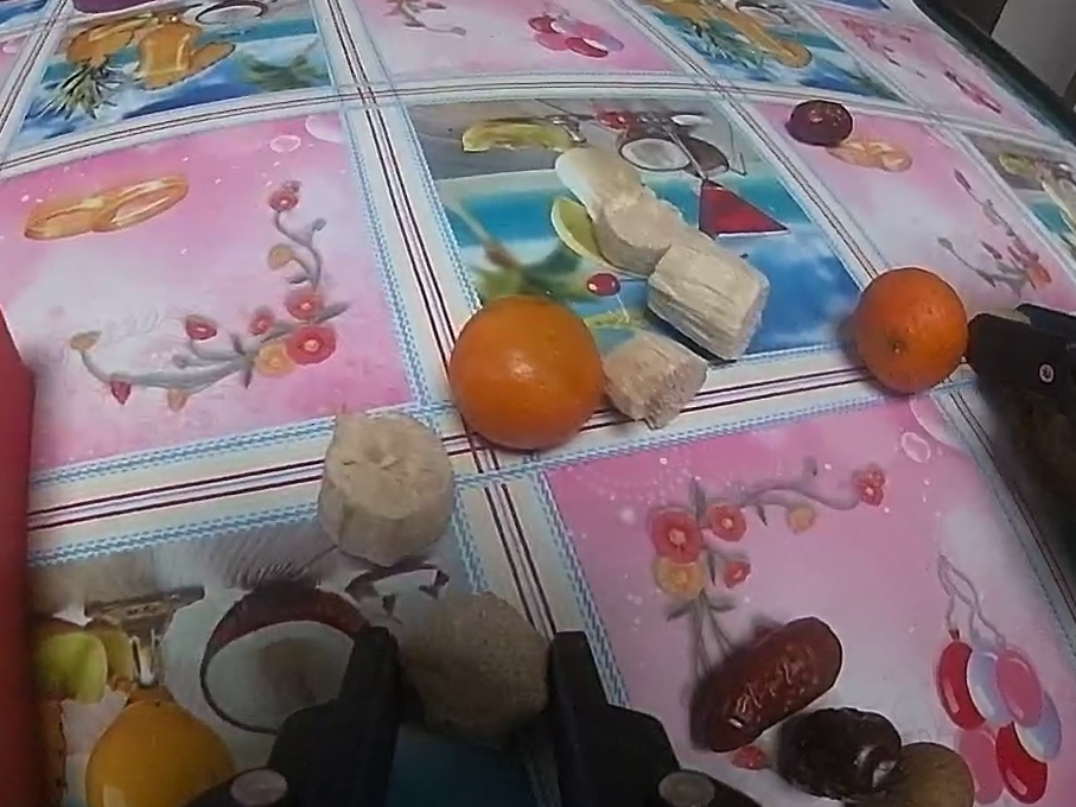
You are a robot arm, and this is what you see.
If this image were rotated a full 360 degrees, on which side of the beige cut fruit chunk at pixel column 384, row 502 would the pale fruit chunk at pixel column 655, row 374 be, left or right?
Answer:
Right.
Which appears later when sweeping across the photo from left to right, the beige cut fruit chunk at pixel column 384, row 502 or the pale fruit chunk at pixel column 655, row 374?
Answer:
The pale fruit chunk.
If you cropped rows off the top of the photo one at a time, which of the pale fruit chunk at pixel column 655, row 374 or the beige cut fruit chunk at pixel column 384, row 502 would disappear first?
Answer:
The pale fruit chunk.
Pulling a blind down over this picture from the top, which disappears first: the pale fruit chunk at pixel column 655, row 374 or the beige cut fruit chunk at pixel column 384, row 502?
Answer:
The pale fruit chunk.
